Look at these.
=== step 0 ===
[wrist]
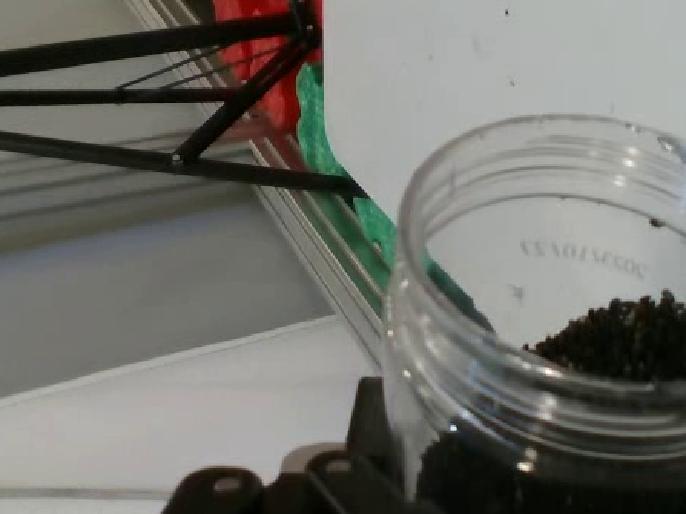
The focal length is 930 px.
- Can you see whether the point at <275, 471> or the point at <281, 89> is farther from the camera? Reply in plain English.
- Of the point at <275, 471> and the point at <281, 89>, the more remote from the camera is the point at <281, 89>.
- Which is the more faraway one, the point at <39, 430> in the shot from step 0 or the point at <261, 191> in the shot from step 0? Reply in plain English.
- From the camera's viewpoint, the farther of the point at <39, 430> in the shot from step 0 and the point at <261, 191> in the shot from step 0 is the point at <261, 191> in the shot from step 0.
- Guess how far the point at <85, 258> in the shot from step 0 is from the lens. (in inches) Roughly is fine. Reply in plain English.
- The point at <85, 258> in the shot from step 0 sits 41 inches from the camera.
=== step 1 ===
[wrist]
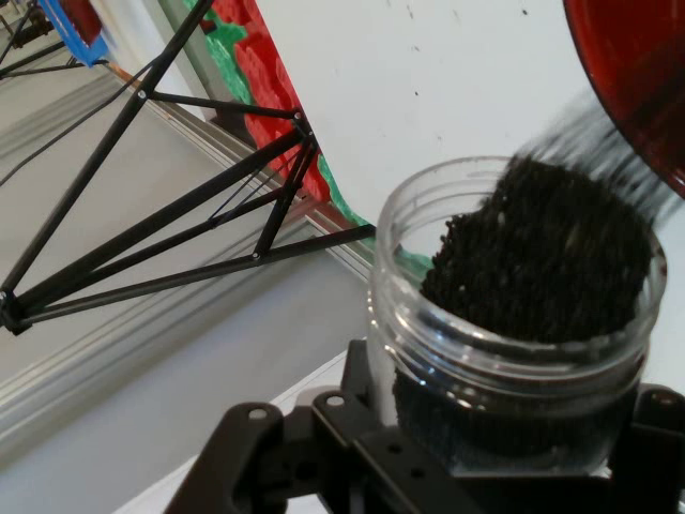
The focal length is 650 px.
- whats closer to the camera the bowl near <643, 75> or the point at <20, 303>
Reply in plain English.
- Looking at the bowl near <643, 75> and the point at <20, 303>, what sits nearer the lens is the bowl near <643, 75>.
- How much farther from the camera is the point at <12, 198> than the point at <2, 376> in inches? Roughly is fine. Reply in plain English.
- The distance from the camera to the point at <12, 198> exceeds that to the point at <2, 376> by 37 inches.
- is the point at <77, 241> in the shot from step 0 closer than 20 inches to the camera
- no
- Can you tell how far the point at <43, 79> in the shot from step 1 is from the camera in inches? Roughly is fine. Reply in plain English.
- From where the picture was taken, the point at <43, 79> in the shot from step 1 is about 124 inches away.
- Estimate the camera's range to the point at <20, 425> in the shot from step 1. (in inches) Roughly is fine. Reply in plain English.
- The photo places the point at <20, 425> in the shot from step 1 at a depth of 40 inches.
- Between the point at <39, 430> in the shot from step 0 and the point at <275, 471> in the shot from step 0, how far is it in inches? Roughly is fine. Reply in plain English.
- The real-world distance between the point at <275, 471> in the shot from step 0 and the point at <39, 430> in the shot from step 0 is approximately 8 inches.
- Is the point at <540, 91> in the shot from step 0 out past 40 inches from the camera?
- no
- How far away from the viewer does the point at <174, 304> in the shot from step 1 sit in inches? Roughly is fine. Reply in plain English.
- The point at <174, 304> in the shot from step 1 is at a depth of 43 inches.
